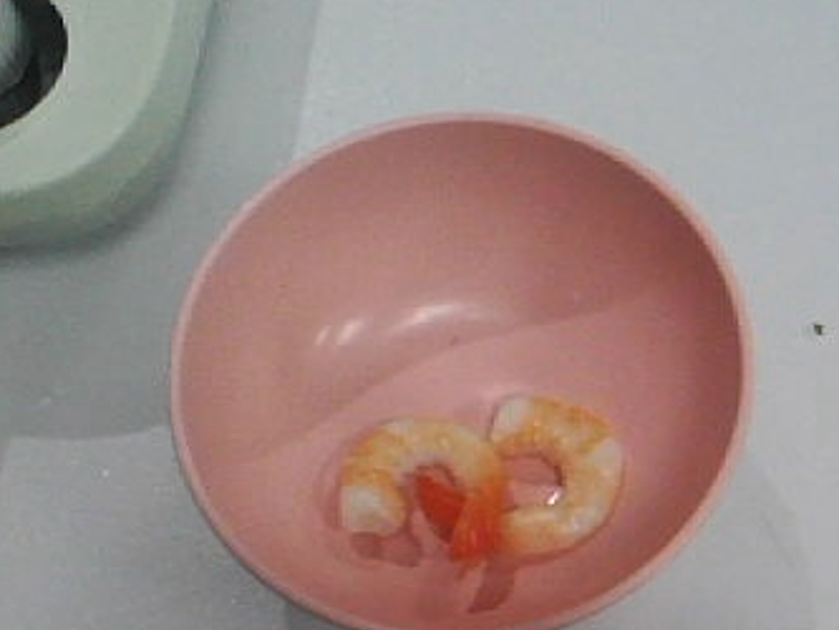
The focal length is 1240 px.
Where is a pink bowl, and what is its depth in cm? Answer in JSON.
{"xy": [439, 268], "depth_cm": 33.8}
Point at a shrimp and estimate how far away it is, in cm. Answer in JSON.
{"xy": [540, 427], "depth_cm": 32.7}
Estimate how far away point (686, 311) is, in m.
0.309
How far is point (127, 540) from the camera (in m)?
0.338
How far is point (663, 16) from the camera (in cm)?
39.7
